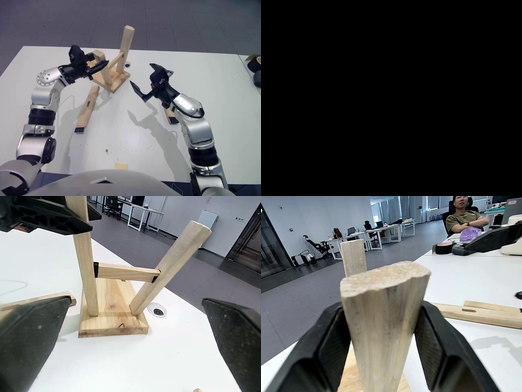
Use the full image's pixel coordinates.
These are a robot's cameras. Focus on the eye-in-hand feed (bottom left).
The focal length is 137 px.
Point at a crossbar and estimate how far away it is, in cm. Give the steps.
Position in the image: (125, 273)
Edges: (94, 269), (156, 276)
Span in pixels = √((156 - 94)² + (276 - 269)²) = 62 px
True span ≈ 10.7 cm
Depth = focal length × true span / span in pixels = 137 × 10.7 / 62 = 23.6 cm
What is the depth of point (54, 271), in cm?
38.7
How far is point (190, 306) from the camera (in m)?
0.45
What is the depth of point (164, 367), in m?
0.25
